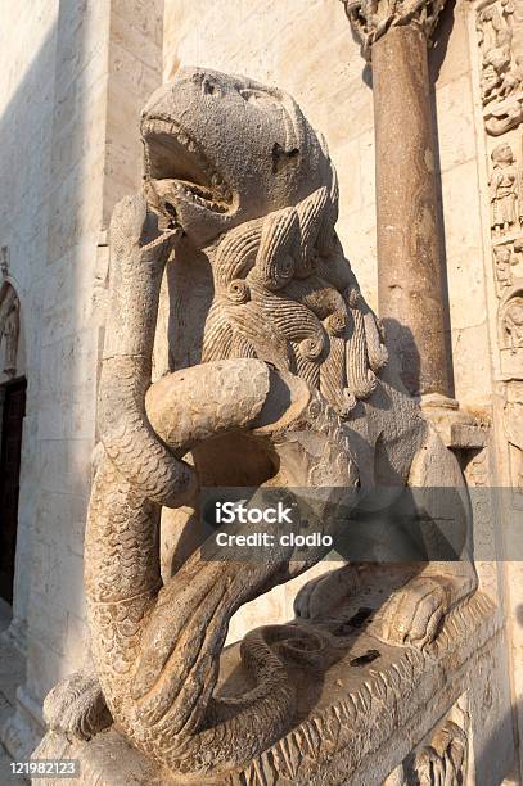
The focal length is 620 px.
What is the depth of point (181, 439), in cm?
104.5
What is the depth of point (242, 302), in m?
1.19
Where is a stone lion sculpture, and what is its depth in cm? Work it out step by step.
Pixel: (235, 423)
Endpoints: (204, 772), (256, 84)
Apparent size = √((256 - 204)² + (772 - 84)²) = 690 px
Physical size ≈ 125.0 cm
Depth = focal length · physical size / apparent size = 620 · 125.0 / 690 = 112.3 cm
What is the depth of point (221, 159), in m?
1.10
